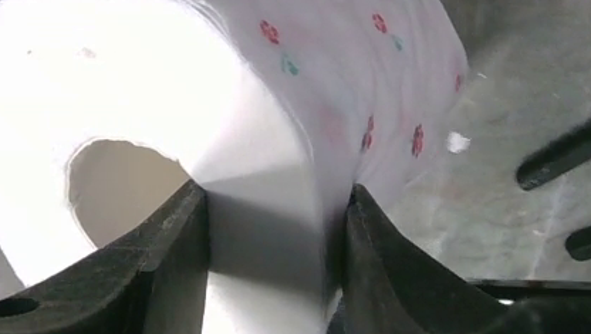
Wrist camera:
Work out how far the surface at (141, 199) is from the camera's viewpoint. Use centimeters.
17.0 cm
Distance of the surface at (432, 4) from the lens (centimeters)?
19.9 cm
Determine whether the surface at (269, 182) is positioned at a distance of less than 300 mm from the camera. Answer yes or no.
yes
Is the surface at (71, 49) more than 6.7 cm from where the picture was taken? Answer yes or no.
yes
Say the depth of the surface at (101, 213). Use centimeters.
16.1 cm
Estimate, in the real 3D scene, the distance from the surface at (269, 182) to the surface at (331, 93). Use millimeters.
24 mm
